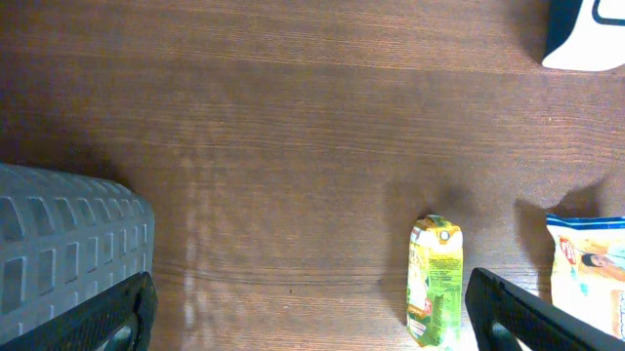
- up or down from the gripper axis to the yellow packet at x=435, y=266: down
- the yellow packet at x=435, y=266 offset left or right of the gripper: right by 12 cm
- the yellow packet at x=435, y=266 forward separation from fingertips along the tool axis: 18 cm
